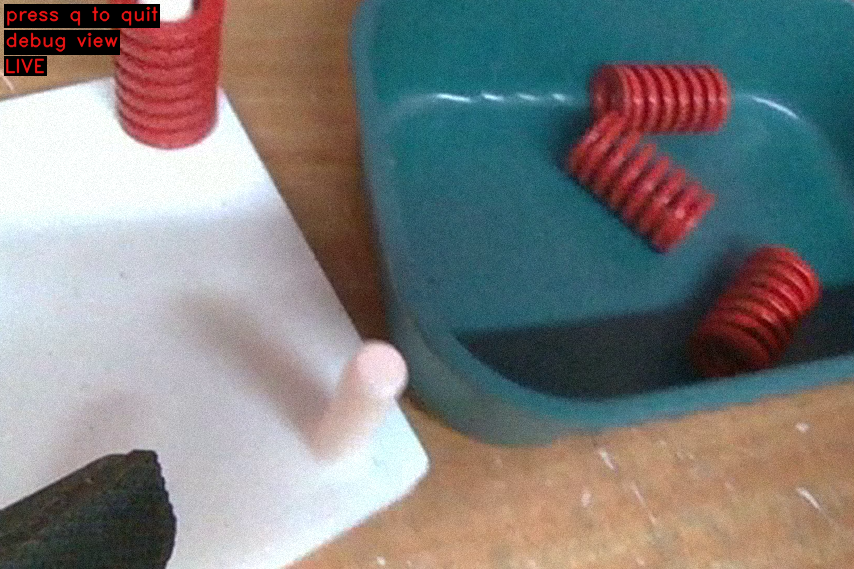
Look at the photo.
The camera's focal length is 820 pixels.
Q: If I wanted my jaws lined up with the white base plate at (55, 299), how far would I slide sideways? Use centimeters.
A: 13.7 to the left
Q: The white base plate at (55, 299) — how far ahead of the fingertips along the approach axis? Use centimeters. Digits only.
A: 11.4
